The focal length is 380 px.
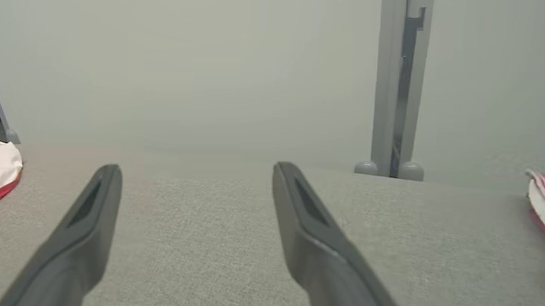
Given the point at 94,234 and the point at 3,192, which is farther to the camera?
the point at 3,192

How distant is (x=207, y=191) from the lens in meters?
0.389

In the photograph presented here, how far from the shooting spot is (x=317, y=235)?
8.3 cm

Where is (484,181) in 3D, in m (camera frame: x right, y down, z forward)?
(0.341, 0.046, 0.695)

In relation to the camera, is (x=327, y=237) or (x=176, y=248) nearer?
(x=327, y=237)

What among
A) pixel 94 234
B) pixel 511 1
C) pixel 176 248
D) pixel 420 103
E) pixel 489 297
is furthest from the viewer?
pixel 420 103

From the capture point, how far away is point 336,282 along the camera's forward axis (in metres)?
0.075

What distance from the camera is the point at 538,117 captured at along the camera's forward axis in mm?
628

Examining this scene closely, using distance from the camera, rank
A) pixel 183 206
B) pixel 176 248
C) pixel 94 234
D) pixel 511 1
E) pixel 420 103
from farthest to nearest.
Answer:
pixel 420 103
pixel 511 1
pixel 183 206
pixel 176 248
pixel 94 234

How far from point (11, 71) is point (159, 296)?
0.898 m

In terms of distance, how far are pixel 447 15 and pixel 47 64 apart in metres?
0.814

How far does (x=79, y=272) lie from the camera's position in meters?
0.071

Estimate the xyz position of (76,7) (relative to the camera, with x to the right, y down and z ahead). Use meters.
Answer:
(-0.412, -0.312, 0.723)

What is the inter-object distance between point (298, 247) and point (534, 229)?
0.330 meters

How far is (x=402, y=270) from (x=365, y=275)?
0.755ft

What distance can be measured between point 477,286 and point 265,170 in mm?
231

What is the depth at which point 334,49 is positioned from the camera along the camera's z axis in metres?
0.646

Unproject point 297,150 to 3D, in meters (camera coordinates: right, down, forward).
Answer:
(0.044, -0.005, 0.744)

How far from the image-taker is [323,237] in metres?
0.083

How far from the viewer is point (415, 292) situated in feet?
0.878

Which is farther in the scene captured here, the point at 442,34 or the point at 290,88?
the point at 290,88

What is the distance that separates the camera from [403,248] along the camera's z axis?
31.0cm

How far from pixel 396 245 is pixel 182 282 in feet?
0.544
